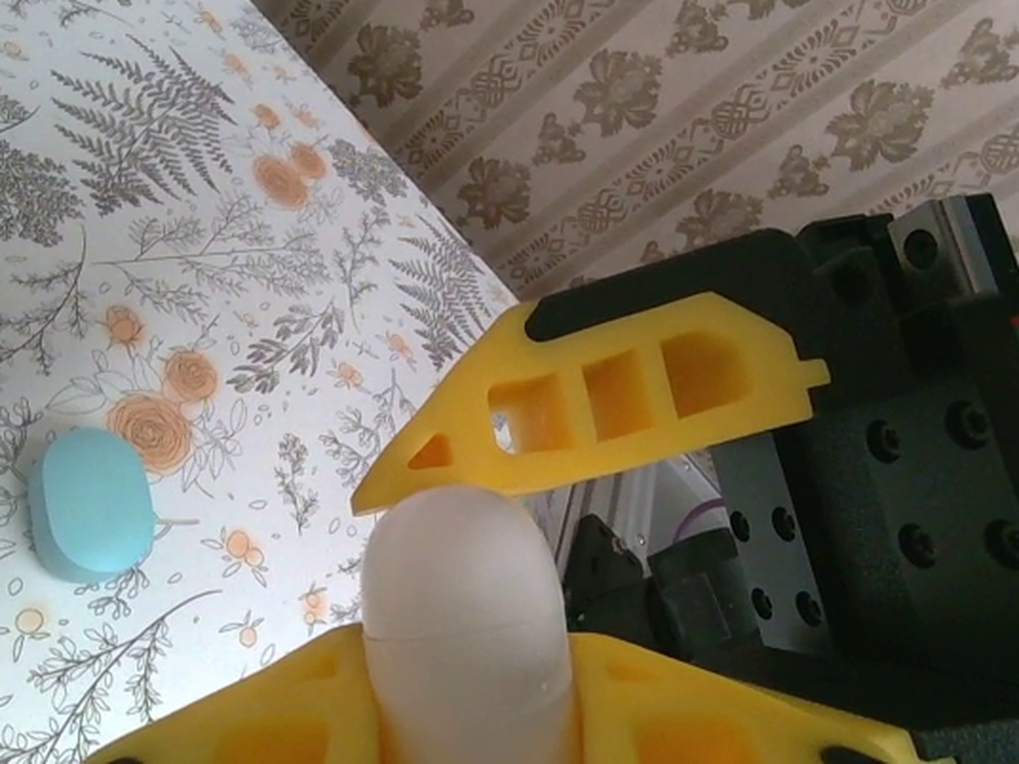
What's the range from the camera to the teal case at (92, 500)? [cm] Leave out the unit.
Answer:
28.1
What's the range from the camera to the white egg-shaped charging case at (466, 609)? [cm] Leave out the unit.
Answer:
7.1
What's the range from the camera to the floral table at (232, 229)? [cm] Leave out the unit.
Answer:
43.5
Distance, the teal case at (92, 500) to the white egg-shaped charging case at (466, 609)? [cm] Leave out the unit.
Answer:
25.4
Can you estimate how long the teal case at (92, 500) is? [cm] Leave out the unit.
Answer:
6.0
